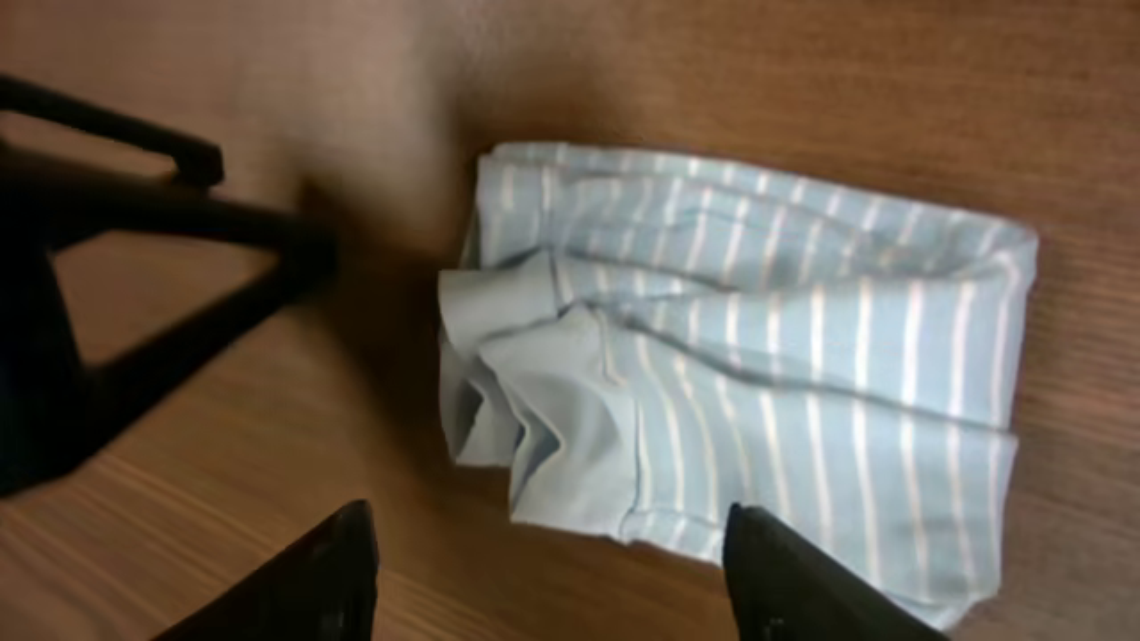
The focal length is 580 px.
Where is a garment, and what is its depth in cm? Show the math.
Position in the image: (734, 326)
Endpoints: (442, 312), (1007, 430)
Span in pixels = √((1007 − 442)² + (430 − 312)²) = 577 px
True span ≈ 14.1 cm
Depth = focal length × true span / span in pixels = 580 × 14.1 / 577 = 14.2 cm
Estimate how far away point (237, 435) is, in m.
0.265
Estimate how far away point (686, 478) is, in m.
0.152
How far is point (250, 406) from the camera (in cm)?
26.0
